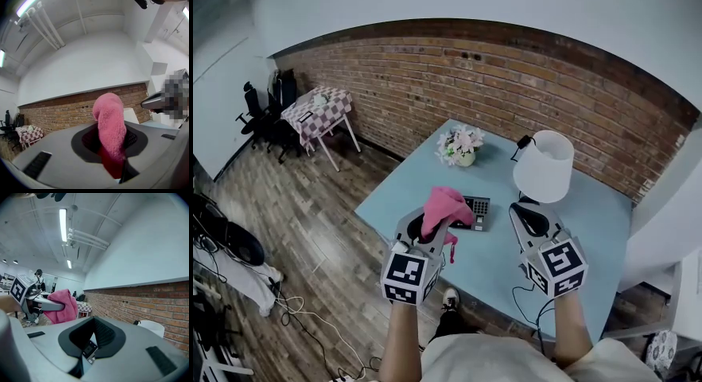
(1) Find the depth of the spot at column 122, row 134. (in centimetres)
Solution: 6.5
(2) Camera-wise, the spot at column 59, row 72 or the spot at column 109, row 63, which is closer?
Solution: spot at column 109, row 63
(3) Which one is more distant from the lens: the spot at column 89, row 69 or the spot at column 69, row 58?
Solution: spot at column 69, row 58
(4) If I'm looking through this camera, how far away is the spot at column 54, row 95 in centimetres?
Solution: 88.7
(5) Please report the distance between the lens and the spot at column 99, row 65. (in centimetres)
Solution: 79.2
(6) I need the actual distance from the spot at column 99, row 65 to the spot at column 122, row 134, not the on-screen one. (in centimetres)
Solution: 88.9
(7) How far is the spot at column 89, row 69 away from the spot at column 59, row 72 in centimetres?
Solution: 60.3
